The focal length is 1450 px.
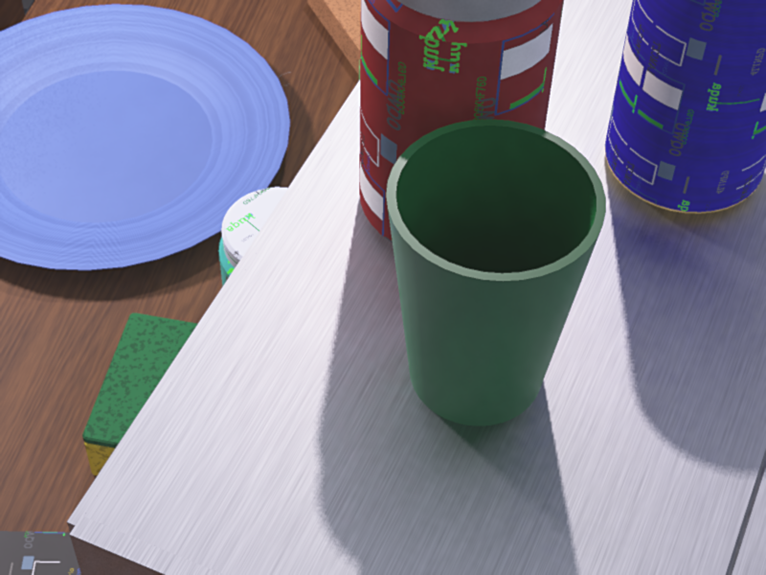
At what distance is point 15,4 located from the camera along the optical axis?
4.837 feet

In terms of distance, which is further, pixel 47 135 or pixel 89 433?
pixel 47 135

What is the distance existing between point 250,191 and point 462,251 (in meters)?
0.468

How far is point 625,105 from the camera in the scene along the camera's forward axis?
0.566m

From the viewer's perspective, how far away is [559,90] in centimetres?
63.2

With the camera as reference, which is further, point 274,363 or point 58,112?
point 58,112

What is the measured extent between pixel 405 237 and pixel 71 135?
2.037 feet

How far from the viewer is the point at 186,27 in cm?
107.6

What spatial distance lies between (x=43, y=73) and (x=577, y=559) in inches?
27.38

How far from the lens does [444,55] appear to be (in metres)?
0.482

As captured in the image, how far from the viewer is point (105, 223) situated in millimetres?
969

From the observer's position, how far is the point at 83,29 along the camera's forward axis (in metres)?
1.076

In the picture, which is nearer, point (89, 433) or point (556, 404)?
point (556, 404)

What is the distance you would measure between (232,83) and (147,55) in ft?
0.238

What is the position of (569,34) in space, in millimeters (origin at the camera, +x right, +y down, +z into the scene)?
(84, -114, 655)

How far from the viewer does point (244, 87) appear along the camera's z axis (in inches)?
41.01

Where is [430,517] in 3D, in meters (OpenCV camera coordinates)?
(0.016, 0.079, 0.496)
